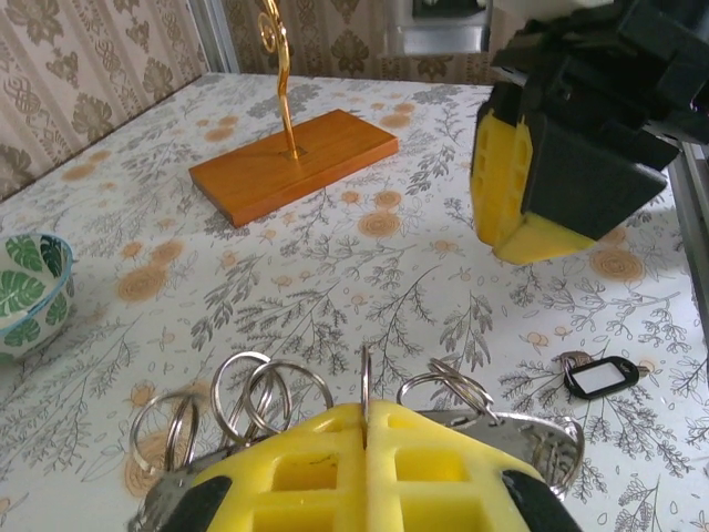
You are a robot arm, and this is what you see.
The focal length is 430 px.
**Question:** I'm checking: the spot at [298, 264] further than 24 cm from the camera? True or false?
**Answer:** True

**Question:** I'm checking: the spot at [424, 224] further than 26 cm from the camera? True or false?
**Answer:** True

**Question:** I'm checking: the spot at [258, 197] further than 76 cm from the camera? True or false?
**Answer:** False

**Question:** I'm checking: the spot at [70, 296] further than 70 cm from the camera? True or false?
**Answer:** False

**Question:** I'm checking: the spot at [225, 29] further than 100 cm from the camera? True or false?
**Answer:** False

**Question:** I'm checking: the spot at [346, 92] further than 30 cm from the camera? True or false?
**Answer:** True

